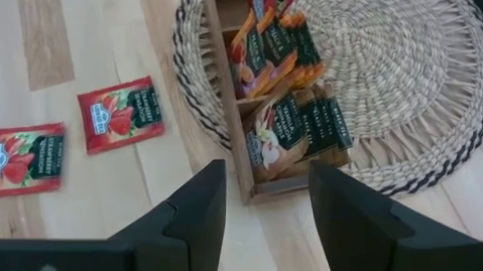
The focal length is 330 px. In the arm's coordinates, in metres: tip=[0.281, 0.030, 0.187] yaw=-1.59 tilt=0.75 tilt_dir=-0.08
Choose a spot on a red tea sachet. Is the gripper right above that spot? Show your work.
Red tea sachet: at (21, 151)
Spot straight below the gripper: (235, 220)
Error right in the picture: about -0.203 m
Error up in the picture: about 0.060 m
Picture right, in the arm's axes = (cos(yaw), sin(yaw)) = (cos(-1.59), sin(-1.59)) = (-0.019, -1.000)
Picture up, in the arm's axes = (-sin(yaw), cos(yaw)) = (1.000, -0.019)
Move = error right * picture right + error up * picture up = -0.203 * (-0.019, -1.000) + 0.060 * (1.000, -0.019) = (0.064, 0.202) m
Target = tip + move = (0.281, 0.030) + (0.064, 0.202) = (0.345, 0.232) m
Length of the move = sqrt(0.064^2 + 0.202^2) = 0.212 m
Lined up (within 0.02 m)? 0.212 >= 0.02, so no
